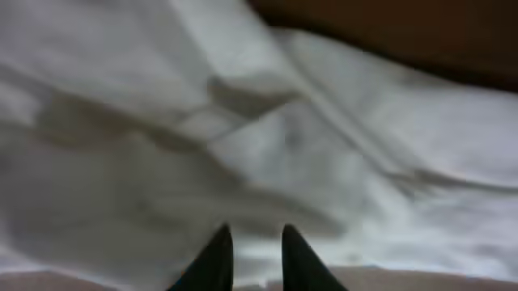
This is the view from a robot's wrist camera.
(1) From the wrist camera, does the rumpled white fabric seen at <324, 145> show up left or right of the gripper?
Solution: Right!
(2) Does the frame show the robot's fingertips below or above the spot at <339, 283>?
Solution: Above
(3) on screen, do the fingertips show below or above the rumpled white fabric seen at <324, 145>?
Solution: Below
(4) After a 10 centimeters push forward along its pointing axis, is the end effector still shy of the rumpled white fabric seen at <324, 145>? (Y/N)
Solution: N
